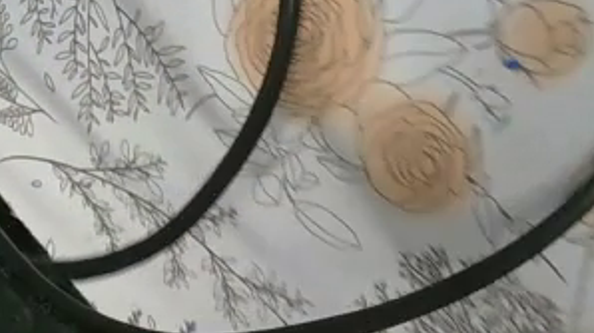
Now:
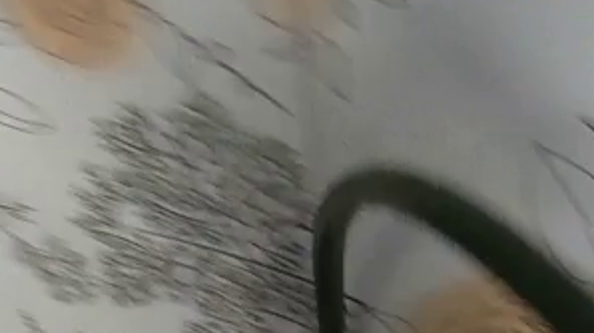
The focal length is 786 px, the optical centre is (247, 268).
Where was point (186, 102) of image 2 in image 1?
[485, 256]
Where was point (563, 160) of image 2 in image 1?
out of view
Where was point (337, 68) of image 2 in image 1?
out of view
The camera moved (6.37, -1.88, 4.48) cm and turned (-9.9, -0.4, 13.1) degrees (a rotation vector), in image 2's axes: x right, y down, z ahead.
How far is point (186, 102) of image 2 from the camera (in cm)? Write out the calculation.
Match in image 1: (485, 256)
Lens distortion: small
Without the rotation = (485, 256) rotated by (9.9, 0.4, -13.1) degrees = (472, 63)
Disparity in x = 472 - 186 = 286 px
Pixels from centre = 472 - 247 = 225 px
Depth = (focal length * move right - pixels from centre * move ahead) / disparity = (786 * 6.37 - 225 * 4.48) / 286 = (5006.82 - 1008) / 286 = 3998.82 / 286 = 14.0 cm
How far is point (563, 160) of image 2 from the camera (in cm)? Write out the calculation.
Match in image 1: out of view, so can't triangulate
Depth ~ 12.1 cm
